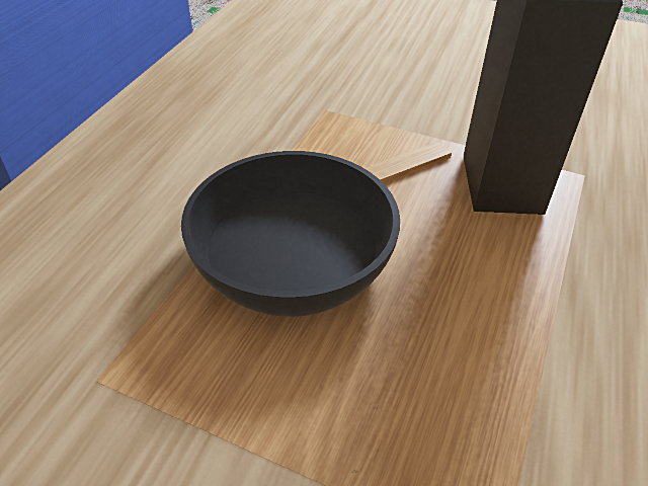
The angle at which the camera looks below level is 44 deg.
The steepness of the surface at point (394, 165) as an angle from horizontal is 0 deg.
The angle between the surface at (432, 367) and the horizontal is 0 deg.
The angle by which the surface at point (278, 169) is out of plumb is 15 deg.
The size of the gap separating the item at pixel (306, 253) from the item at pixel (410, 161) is 0.7 inches.
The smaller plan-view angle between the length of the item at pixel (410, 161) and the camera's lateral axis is 31 deg.
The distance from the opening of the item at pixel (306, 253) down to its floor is 1.0 inches.
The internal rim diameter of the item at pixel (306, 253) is 4.8 inches.
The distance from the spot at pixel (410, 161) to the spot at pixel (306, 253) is 4.9 inches.
